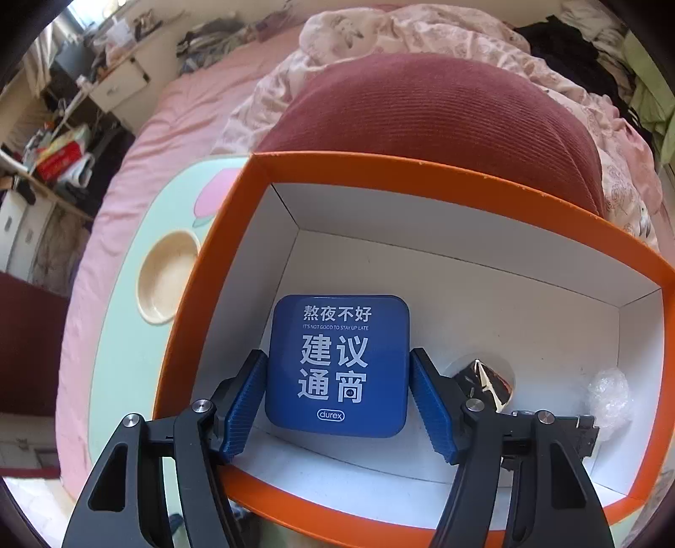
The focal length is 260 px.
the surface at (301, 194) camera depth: 13 cm
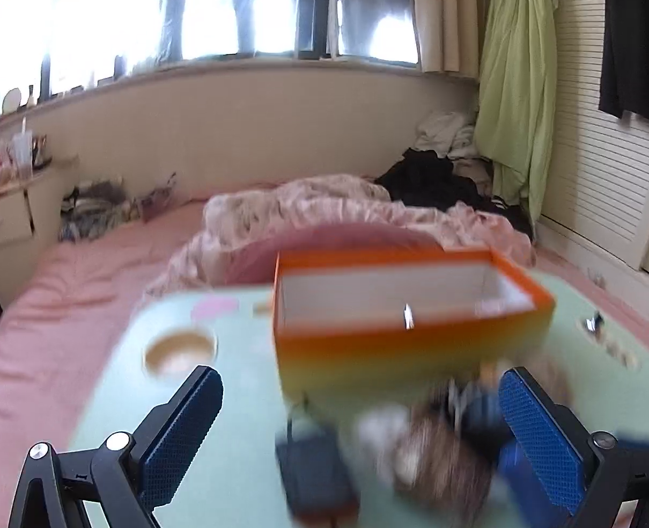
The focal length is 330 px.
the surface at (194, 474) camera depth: 19 cm
